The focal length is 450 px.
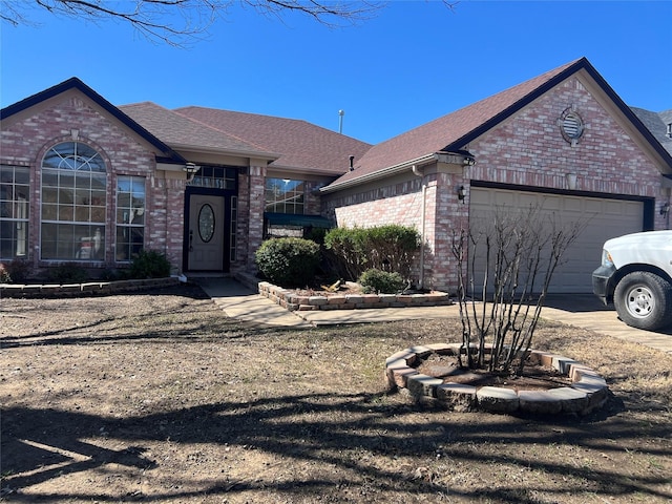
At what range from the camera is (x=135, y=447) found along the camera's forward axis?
9.91 ft

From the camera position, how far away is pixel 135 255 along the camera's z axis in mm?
11320

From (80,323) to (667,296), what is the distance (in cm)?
880

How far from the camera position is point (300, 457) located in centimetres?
288

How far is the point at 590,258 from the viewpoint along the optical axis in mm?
11586

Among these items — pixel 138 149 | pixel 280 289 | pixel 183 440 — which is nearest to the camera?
pixel 183 440

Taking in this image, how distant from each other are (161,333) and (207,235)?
8.10 m

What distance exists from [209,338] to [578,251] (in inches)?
376

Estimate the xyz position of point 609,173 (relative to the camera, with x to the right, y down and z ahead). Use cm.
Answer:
(695, -199, 1142)

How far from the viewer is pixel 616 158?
37.8 feet

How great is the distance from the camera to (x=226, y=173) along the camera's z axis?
14344mm

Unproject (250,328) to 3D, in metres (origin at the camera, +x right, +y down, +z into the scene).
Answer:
(-1.31, 1.16, 6.87)

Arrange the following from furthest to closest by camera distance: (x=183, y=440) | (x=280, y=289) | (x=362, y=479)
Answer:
(x=280, y=289)
(x=183, y=440)
(x=362, y=479)

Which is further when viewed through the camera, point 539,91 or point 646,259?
point 539,91

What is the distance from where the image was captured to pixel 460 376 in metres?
4.13

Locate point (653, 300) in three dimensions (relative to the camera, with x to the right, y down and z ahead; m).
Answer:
(4.76, 0.73, 6.74)

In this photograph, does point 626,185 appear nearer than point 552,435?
No

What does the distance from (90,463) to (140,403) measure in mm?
945

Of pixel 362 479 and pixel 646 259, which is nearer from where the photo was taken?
pixel 362 479

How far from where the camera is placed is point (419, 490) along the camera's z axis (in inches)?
99.7

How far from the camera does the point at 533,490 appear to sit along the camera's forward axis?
2.52m

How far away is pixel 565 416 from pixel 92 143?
37.9 feet

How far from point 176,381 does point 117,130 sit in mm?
9104
